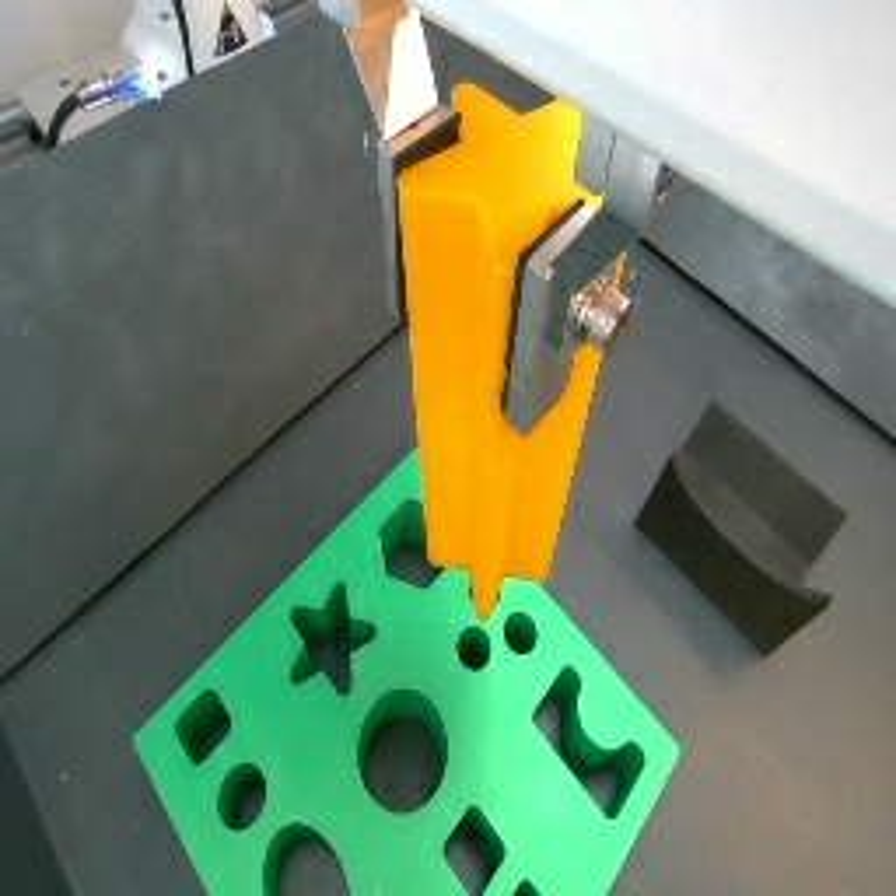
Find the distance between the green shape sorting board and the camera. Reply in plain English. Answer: Looking through the camera, the green shape sorting board is about 31.8 cm away.
